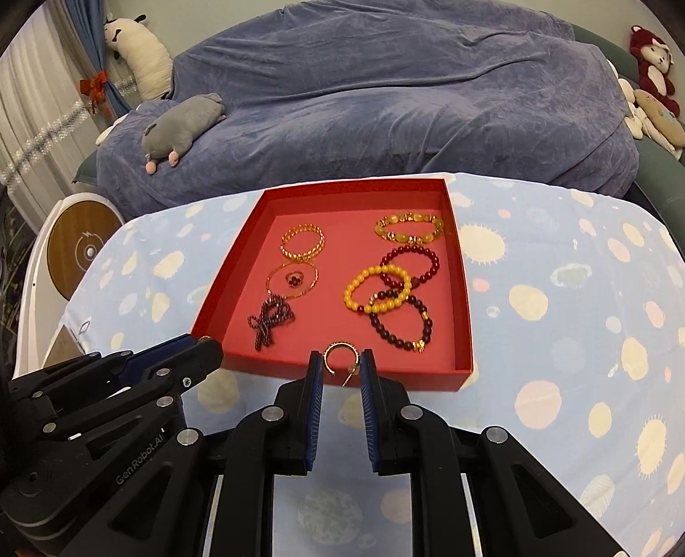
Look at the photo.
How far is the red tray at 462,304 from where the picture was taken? 0.214 m
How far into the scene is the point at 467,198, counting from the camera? 0.356 m
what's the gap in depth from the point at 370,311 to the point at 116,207 0.699 m
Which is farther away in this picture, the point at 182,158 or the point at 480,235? the point at 182,158
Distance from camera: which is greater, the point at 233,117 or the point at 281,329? the point at 233,117
